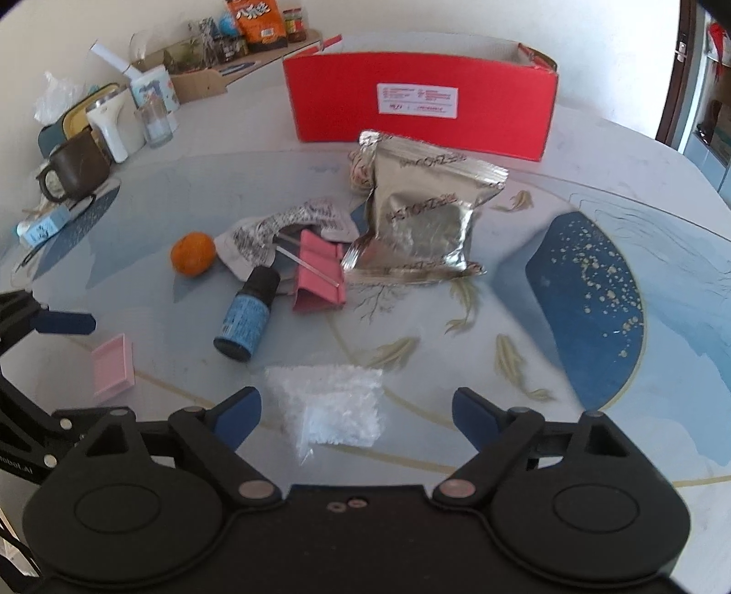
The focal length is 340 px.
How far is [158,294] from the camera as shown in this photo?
0.239 metres

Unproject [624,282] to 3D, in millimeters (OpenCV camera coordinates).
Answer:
(204, -23, 202)

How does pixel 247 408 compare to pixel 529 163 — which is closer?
pixel 247 408

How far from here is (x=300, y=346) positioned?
0.649ft

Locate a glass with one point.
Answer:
[156, 126]

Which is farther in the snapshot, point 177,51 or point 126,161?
point 177,51

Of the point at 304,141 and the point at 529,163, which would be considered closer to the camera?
the point at 529,163

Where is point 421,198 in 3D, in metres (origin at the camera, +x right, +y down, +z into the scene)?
(0.038, -0.068, 0.194)

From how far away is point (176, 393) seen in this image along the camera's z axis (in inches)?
7.27

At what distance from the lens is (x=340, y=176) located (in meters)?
0.308

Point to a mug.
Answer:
(73, 165)

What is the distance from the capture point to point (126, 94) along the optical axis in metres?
0.397

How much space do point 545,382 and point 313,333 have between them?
0.139 m

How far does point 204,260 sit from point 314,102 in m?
0.216

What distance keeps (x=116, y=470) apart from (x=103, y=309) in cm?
25.6

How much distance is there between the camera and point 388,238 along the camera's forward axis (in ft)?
0.670

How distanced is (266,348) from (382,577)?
0.566 feet

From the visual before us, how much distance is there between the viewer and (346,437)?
0.480 ft

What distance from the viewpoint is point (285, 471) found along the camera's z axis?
154 mm
